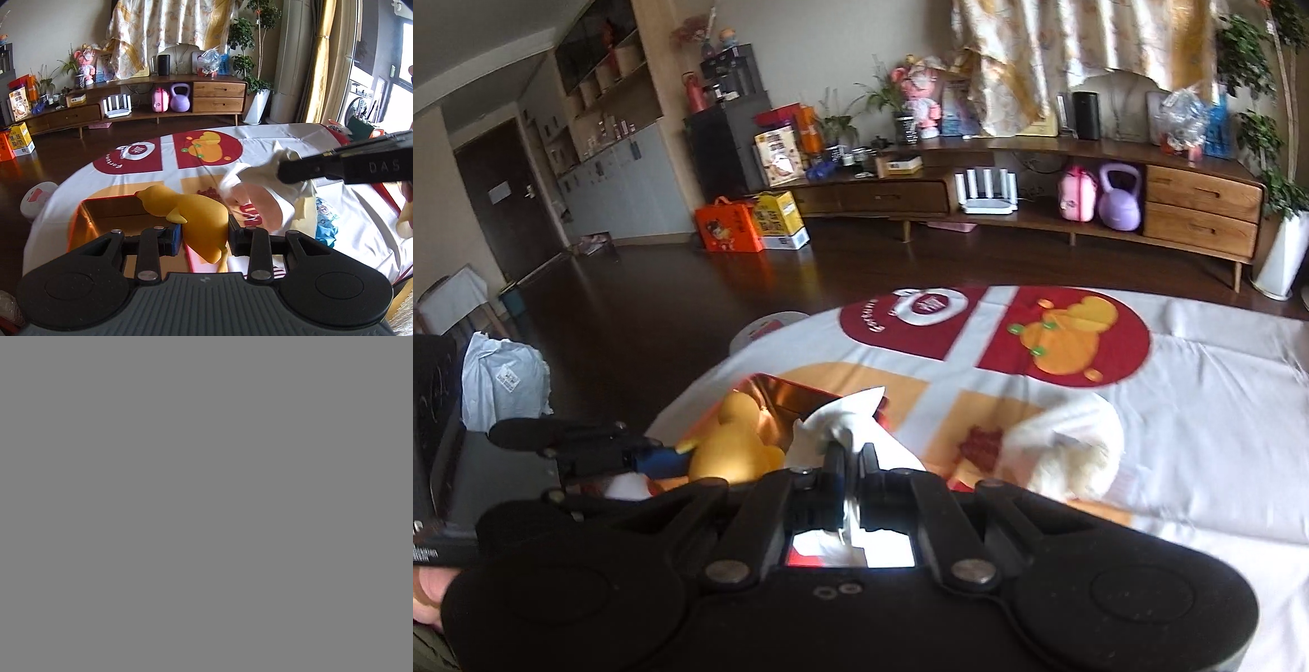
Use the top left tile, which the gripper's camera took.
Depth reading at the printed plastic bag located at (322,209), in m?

0.34

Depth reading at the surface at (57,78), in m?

1.39

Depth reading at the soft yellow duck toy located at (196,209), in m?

0.13

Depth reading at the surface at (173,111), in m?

1.72

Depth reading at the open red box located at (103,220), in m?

0.33

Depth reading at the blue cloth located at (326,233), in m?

0.28

